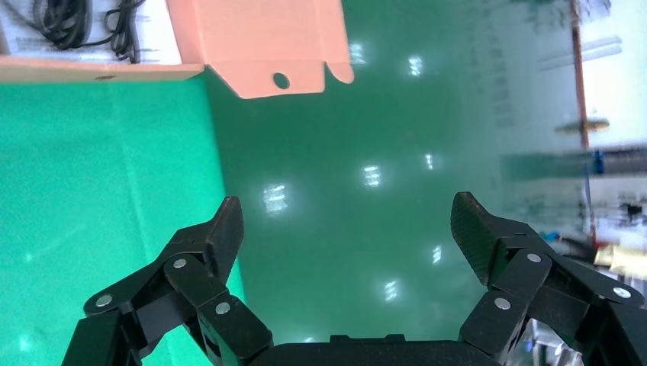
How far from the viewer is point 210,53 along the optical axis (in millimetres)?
412

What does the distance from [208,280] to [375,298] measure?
23.74 inches

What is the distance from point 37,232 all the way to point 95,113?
0.122 m

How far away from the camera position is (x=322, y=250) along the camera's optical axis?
55.2 cm

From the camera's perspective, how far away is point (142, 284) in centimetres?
9.3

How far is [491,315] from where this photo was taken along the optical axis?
78 millimetres

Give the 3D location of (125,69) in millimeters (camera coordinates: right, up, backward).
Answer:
(-196, 115, -322)

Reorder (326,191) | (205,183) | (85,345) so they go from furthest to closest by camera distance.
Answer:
(326,191) > (205,183) > (85,345)

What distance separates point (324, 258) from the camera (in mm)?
556

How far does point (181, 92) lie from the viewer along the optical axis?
15.39 inches

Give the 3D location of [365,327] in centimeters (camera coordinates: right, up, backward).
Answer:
(7.6, -26.6, -62.8)

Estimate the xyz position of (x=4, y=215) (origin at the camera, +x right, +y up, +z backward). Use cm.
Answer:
(-27.3, -2.4, -28.1)

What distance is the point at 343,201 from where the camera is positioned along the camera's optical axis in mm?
590

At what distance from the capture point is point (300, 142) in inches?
20.57

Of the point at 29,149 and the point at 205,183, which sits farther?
the point at 205,183

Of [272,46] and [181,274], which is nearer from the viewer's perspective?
[181,274]

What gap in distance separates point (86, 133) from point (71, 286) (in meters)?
0.147

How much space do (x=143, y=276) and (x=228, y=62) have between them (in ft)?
1.284

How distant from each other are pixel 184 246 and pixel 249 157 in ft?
1.169

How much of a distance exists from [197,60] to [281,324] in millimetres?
377

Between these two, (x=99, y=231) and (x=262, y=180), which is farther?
(x=262, y=180)

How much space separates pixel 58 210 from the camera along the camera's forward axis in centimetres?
30.6

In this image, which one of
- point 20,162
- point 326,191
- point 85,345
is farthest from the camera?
point 326,191
